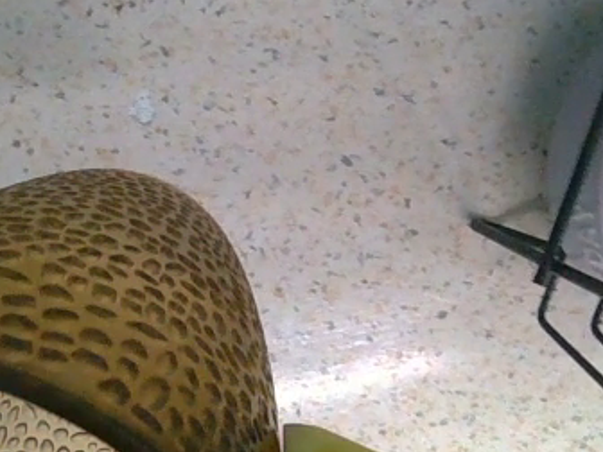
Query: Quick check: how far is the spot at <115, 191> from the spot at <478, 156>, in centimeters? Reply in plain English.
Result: The spot at <115, 191> and the spot at <478, 156> sit about 18.4cm from each other.
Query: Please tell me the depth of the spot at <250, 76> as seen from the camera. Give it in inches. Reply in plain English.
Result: Along the camera's viewing axis, the spot at <250, 76> is 9.0in out.
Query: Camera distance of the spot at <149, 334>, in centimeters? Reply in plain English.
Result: The spot at <149, 334> lies at roughly 7.1cm from the camera.
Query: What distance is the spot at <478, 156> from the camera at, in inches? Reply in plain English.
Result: Relative to the camera, the spot at <478, 156> sits at a depth of 10.4in.
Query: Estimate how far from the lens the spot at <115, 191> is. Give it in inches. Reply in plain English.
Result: From where the picture was taken, the spot at <115, 191> is about 4.2in away.
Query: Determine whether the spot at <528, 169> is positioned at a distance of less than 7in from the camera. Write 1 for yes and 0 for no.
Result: 0
